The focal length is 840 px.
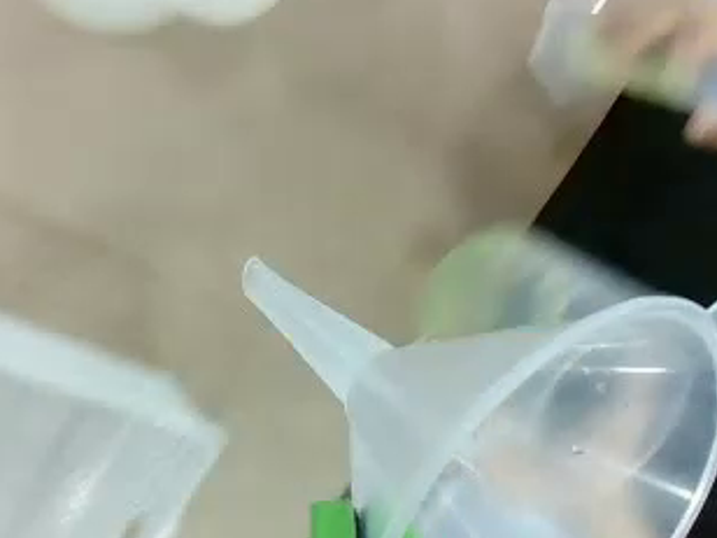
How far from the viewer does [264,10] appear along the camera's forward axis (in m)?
0.445

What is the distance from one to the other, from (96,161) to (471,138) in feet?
0.800

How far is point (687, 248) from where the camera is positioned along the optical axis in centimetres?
53.4

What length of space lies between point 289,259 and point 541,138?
0.652 feet

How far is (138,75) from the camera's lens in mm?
427

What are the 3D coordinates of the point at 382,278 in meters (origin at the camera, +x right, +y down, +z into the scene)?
(0.016, 0.006, 0.562)

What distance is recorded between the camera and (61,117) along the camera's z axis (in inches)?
16.37

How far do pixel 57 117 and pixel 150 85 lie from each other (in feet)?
0.172

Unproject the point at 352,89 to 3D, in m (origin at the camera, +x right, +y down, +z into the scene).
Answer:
(-0.003, -0.106, 0.491)

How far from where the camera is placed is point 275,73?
0.464 metres

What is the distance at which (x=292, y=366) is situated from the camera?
1.830 ft

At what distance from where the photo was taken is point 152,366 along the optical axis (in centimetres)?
50.5

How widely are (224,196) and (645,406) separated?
1.147ft

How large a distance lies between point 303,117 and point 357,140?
4.0 cm

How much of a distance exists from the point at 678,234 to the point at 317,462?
0.305 m

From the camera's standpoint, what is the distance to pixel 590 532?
17.9 centimetres

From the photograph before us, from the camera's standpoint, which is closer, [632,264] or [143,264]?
[143,264]

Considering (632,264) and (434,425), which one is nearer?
(434,425)

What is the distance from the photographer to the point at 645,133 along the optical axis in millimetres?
580

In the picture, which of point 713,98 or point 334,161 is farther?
point 334,161

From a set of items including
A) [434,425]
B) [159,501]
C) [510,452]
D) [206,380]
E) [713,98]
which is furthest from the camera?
[206,380]

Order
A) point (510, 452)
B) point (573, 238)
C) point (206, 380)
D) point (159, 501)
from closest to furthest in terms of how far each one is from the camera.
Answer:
point (510, 452) → point (159, 501) → point (206, 380) → point (573, 238)

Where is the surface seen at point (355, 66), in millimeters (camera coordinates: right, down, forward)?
(-2, -119, 485)
